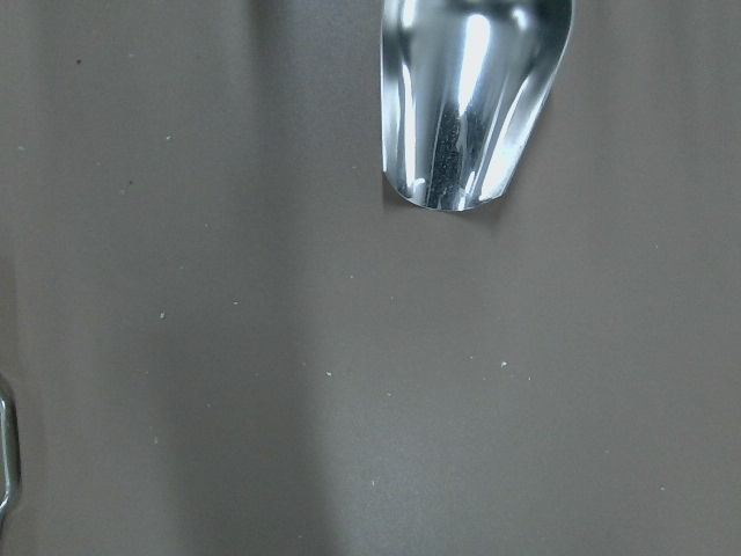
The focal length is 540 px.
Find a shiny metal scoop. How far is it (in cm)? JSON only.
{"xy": [469, 66], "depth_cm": 28.5}
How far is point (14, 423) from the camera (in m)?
0.31
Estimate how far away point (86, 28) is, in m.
0.31
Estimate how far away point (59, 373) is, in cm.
31.2
